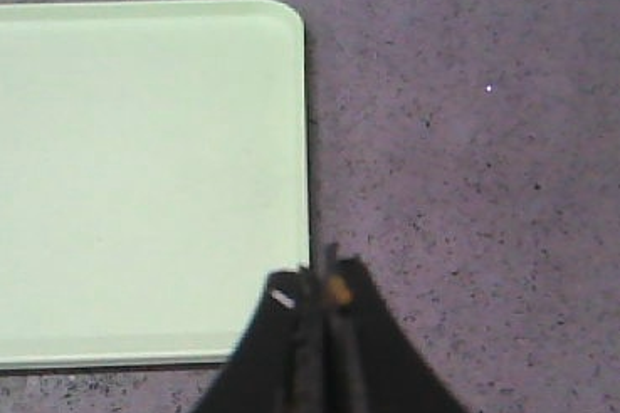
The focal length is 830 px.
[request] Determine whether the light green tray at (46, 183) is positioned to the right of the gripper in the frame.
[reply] No.
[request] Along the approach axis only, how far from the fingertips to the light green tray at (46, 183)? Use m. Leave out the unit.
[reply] 0.28
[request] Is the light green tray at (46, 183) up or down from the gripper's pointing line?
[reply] down
